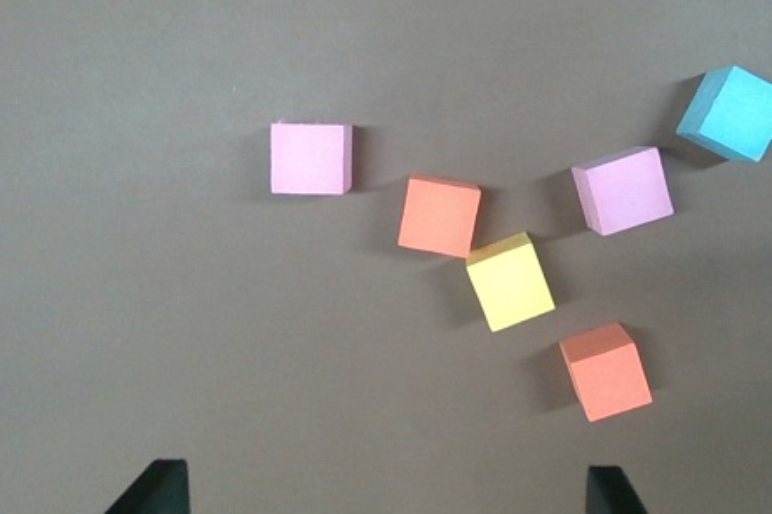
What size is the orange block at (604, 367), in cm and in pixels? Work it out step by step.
Real size ~ 8.1 cm
Edge pixels: (592, 329), (619, 412)
Size in pixels = sqrt((619 - 592)**2 + (412 - 329)**2) = 87 px
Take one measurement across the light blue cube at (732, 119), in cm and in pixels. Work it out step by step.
Real size ~ 6.8 cm
Edge pixels: (716, 152), (755, 75)
Size in pixels = sqrt((755 - 716)**2 + (152 - 75)**2) = 86 px
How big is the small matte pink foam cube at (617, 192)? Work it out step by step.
Real size ~ 7.3 cm
Edge pixels: (580, 203), (664, 179)
Size in pixels = sqrt((664 - 580)**2 + (203 - 179)**2) = 87 px
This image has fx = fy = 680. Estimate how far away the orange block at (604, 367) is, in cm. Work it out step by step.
Distance = focal length * real size / size in pixels = 680 * 8.1 / 87 = 63.3 cm
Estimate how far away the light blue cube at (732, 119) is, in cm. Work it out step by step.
Distance = focal length * real size / size in pixels = 680 * 6.8 / 86 = 53.8 cm
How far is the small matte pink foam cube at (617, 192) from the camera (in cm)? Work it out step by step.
Distance = focal length * real size / size in pixels = 680 * 7.3 / 87 = 57.1 cm
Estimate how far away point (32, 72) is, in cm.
62.3
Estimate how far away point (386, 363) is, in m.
0.665
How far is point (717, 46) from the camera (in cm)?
61.0
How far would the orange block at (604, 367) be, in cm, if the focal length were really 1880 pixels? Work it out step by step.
Distance = focal length * real size / size in pixels = 1880 * 8.1 / 87 = 175.0 cm
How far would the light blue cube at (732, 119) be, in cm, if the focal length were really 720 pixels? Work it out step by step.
Distance = focal length * real size / size in pixels = 720 * 6.8 / 86 = 56.9 cm
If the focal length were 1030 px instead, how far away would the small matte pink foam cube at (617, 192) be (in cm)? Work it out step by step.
Distance = focal length * real size / size in pixels = 1030 * 7.3 / 87 = 86.4 cm
